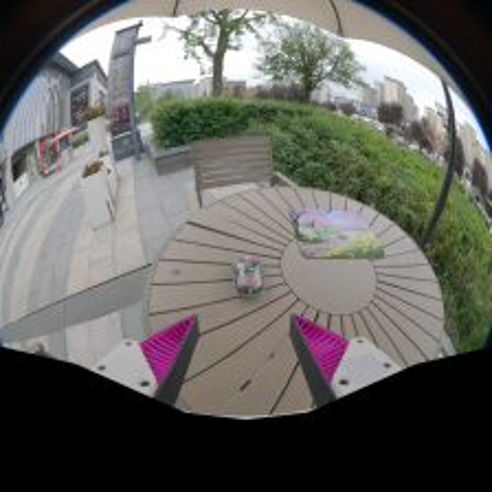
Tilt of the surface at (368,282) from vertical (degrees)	90
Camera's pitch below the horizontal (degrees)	43
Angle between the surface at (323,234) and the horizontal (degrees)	2
